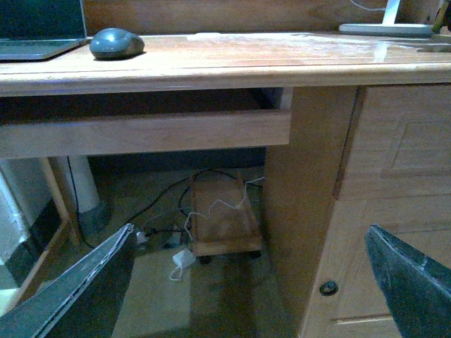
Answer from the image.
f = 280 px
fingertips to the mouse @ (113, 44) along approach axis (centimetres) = 33.9
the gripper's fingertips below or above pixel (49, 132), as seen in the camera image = below
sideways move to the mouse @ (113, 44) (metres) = left: 0.161
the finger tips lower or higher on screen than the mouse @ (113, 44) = lower
